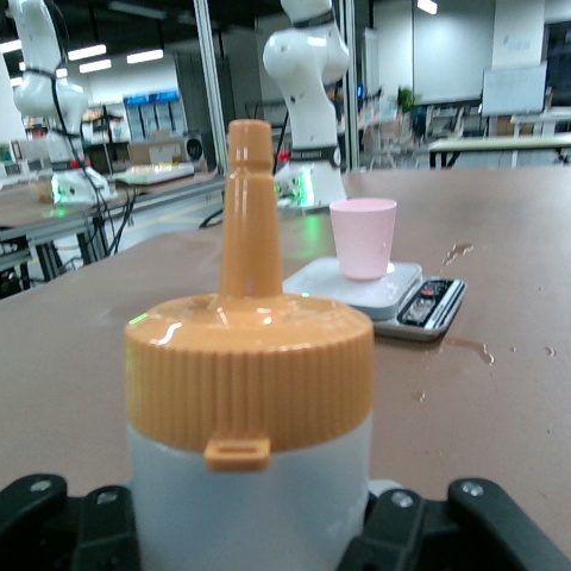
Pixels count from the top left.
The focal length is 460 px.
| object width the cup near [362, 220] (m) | 0.064 |
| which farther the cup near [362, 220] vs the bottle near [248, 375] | cup |
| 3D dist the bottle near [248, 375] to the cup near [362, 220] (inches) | 17.3 |
